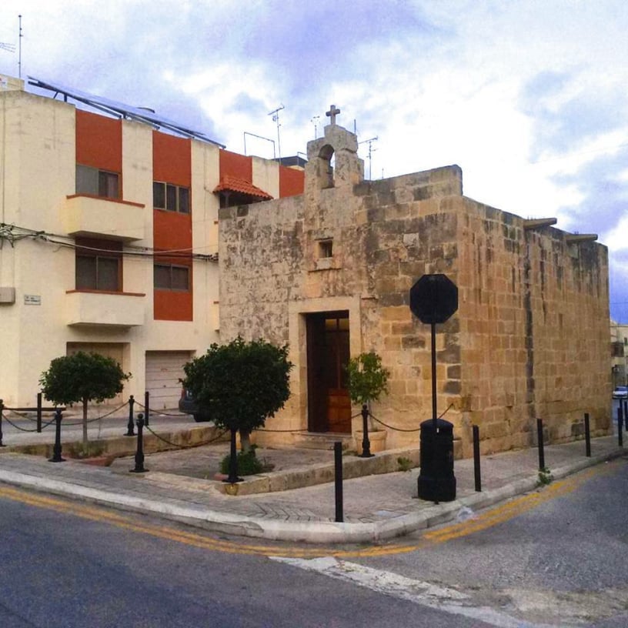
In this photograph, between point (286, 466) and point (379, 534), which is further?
point (286, 466)

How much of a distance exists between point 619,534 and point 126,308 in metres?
20.6

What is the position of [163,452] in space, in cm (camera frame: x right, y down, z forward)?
(-302, 279, 1438)

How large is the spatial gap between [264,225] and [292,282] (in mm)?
1458

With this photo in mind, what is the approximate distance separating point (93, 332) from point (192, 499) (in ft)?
59.0

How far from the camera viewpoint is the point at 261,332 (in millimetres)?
15016

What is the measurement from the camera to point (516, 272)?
567 inches

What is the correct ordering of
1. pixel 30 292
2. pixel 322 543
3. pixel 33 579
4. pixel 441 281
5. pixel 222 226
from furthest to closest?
pixel 30 292
pixel 222 226
pixel 441 281
pixel 322 543
pixel 33 579

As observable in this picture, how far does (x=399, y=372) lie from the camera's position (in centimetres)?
1304

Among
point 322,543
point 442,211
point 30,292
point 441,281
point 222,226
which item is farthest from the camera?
point 30,292

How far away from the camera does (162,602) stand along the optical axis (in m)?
5.16

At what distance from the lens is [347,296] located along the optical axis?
13.7 metres

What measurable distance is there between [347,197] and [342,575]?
29.2 ft

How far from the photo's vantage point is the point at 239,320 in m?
15.5

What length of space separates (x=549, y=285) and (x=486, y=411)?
4.35 metres

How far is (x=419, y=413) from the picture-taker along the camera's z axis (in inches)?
502

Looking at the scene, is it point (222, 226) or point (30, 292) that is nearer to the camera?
point (222, 226)

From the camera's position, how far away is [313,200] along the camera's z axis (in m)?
14.2

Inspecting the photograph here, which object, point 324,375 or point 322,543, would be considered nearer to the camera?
point 322,543

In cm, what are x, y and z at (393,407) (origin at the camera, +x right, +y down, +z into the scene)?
(146, 171, 1309)

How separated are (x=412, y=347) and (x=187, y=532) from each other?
6.47 metres

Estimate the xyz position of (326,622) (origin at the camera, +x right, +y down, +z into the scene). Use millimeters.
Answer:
(87, 2127, 4926)

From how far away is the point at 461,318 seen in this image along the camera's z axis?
12.3m
